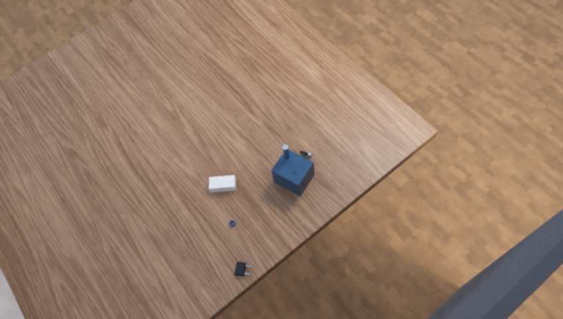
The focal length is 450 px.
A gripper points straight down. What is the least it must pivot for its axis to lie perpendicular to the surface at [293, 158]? approximately 0 deg
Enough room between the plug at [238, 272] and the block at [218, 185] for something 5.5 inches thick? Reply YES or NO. YES
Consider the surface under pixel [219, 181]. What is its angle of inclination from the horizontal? approximately 0 deg
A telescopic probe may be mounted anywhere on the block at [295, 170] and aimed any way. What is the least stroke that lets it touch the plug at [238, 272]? approximately 8.9 inches
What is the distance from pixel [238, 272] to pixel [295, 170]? approximately 11.7 inches
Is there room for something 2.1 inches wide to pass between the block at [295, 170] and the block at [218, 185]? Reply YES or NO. YES
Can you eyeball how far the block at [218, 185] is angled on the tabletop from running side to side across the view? approximately 3 deg
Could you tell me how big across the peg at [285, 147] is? approximately 0.6 inches
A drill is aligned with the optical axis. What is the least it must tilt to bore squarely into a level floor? approximately 28 deg
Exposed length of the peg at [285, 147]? approximately 2.2 inches
